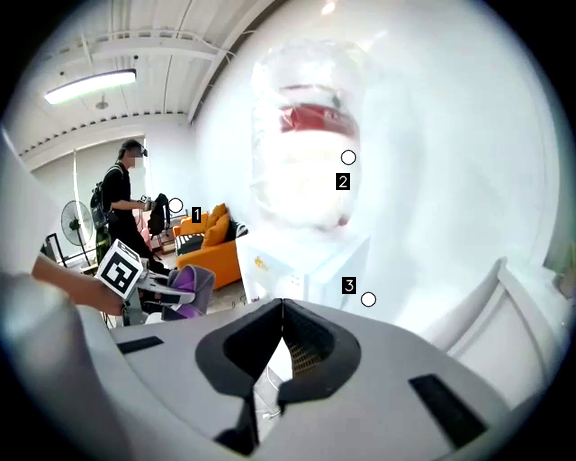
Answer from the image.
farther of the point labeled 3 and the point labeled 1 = point labeled 1
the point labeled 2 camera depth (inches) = 9
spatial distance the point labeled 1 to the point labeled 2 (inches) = 125
